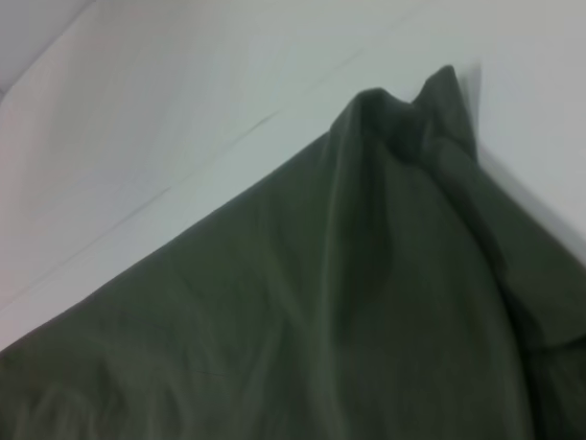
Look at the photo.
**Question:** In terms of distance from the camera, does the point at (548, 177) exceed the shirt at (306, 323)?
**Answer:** no

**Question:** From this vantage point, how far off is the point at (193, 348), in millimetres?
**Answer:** 366 mm

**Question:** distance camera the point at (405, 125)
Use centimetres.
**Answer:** 32.6 cm

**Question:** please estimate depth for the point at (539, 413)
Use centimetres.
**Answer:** 21.4 cm

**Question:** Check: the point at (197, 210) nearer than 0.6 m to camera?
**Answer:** yes

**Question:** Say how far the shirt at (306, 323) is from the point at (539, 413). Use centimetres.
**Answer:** 12.1 cm

